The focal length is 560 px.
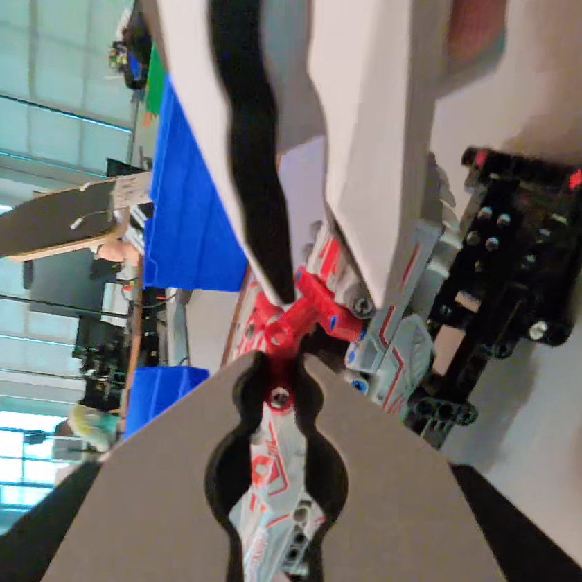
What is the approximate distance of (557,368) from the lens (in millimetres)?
177

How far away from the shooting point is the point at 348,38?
0.117 meters

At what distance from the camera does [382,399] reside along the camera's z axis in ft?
0.547

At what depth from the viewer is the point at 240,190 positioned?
0.496ft

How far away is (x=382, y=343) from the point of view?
0.161 metres

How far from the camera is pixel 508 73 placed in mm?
242

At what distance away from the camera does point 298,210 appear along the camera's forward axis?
0.397 metres

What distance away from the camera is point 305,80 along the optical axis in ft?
0.552
